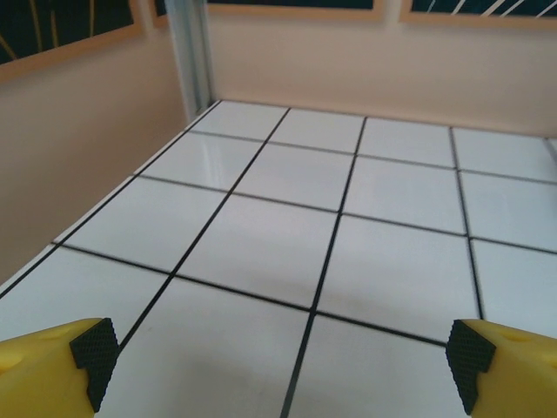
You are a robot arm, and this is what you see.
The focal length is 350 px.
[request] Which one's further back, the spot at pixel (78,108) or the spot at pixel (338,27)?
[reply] spot at pixel (338,27)
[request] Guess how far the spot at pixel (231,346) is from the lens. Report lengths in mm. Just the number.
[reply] 197
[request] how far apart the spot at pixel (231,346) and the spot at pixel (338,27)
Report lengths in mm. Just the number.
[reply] 383
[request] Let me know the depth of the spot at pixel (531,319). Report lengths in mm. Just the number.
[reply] 207
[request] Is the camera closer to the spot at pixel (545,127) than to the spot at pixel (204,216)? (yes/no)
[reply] no
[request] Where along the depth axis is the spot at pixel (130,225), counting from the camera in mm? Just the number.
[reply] 280
